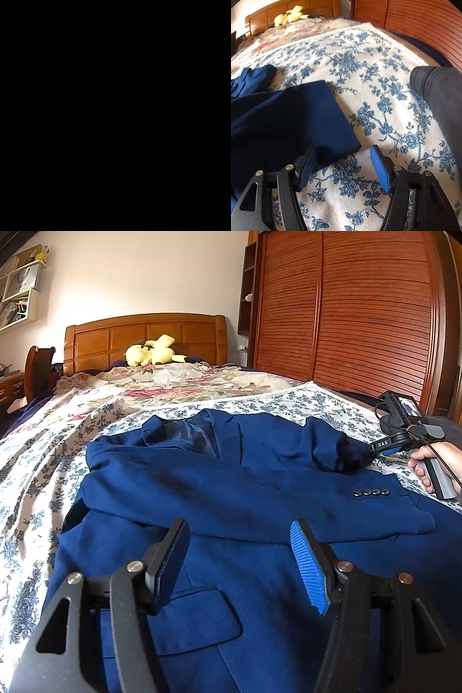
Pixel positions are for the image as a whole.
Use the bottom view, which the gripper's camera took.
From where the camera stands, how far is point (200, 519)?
199 mm

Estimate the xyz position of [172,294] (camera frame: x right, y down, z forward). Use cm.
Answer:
(-54.1, -148.4, 146.3)

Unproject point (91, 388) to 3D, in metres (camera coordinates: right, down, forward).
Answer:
(-0.806, -0.423, 1.019)

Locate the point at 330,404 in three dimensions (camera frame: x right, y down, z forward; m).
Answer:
(0.347, -0.207, 0.694)

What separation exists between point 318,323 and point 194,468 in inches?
45.54

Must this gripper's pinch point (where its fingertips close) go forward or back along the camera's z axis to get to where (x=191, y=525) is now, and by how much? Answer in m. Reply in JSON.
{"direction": "forward", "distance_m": 0.068}

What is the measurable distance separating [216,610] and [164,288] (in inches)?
84.66

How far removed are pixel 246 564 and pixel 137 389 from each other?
1.058m

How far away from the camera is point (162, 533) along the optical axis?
0.642 feet

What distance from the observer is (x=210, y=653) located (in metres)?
0.096

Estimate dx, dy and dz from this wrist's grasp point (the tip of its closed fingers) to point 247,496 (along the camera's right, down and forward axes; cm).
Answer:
(1.2, 0.0, 11.2)

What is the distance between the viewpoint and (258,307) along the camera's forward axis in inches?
55.41

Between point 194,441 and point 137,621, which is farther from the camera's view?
point 194,441

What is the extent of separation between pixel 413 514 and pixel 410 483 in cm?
15.6

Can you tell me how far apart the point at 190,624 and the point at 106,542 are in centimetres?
11.8

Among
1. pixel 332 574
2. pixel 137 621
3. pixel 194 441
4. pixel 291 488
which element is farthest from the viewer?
pixel 194 441

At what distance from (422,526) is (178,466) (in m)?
0.322

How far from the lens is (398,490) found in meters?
0.245

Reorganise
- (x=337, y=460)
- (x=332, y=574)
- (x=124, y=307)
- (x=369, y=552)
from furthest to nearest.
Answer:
(x=124, y=307), (x=337, y=460), (x=369, y=552), (x=332, y=574)

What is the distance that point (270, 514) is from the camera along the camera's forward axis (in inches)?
8.34

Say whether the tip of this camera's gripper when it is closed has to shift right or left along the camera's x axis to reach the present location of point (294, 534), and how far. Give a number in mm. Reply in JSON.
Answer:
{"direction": "right", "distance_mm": 28}

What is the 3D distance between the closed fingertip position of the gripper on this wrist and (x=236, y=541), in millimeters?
72

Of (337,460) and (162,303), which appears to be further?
(162,303)

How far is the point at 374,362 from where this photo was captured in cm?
74.3

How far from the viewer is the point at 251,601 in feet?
0.434

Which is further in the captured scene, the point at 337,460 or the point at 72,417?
the point at 72,417

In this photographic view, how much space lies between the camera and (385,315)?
1.985 feet
